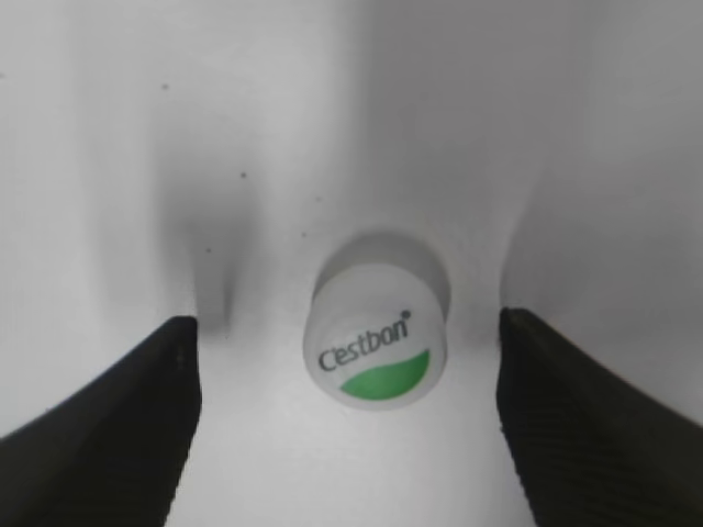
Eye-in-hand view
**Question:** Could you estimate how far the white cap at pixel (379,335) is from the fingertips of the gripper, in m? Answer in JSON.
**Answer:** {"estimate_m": 0.011}

